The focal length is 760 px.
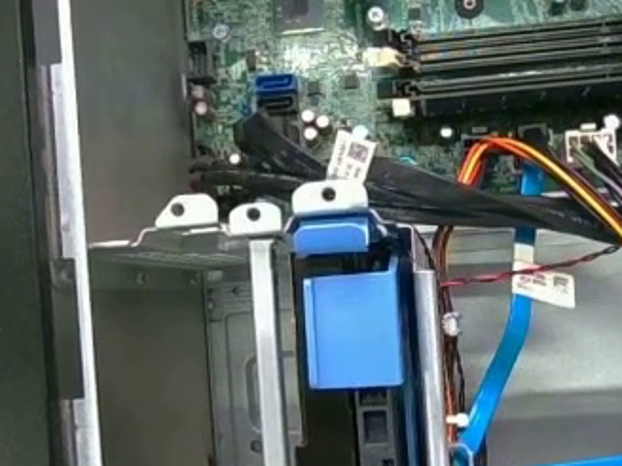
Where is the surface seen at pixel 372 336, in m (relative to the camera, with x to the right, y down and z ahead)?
(0.014, 0.024, 0.171)

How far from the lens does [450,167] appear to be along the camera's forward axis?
0.308 meters

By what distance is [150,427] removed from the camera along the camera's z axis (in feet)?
0.838

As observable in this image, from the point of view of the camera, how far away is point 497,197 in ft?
0.824

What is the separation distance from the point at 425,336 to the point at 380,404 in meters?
0.020

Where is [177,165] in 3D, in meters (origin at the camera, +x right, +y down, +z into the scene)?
(-0.050, -0.025, 0.291)

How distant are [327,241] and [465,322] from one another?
0.168m

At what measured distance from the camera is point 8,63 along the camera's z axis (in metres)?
0.174

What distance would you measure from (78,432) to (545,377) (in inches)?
8.33

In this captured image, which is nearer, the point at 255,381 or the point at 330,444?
the point at 330,444

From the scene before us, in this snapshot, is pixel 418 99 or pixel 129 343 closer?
pixel 129 343

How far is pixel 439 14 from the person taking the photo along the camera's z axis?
0.317 meters

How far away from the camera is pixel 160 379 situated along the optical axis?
271 mm

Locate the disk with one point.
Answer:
(353, 326)

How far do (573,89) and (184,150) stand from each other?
15.3 cm

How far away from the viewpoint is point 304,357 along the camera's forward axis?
0.175 metres

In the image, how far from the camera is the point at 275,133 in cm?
26.7

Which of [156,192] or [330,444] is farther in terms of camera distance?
[156,192]
